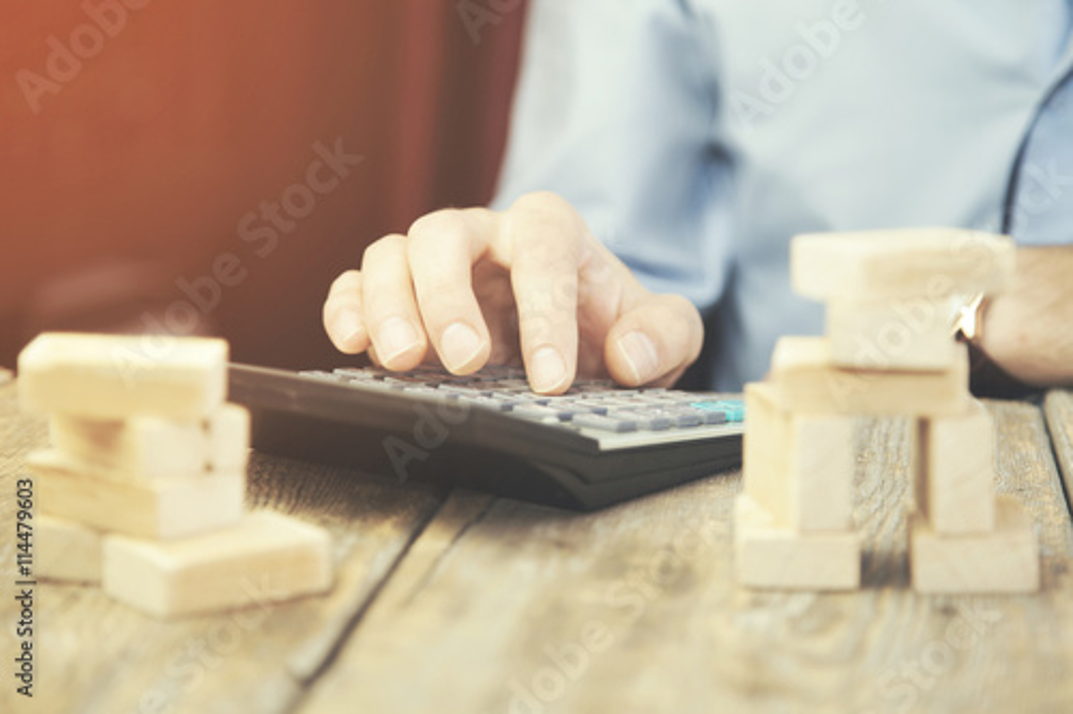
Relative to the camera, the calculator at pixel (x=492, y=429) sits at a depth of 51 cm.
Relative to the camera, the wooden block at pixel (x=219, y=567) sits at a depth of 47 cm.
Relative to the camera, the wooden block tower at pixel (x=878, y=380) sits at a depth of 48 cm.
Relative to the camera, pixel (x=65, y=402) sits at a depth of 48 cm.
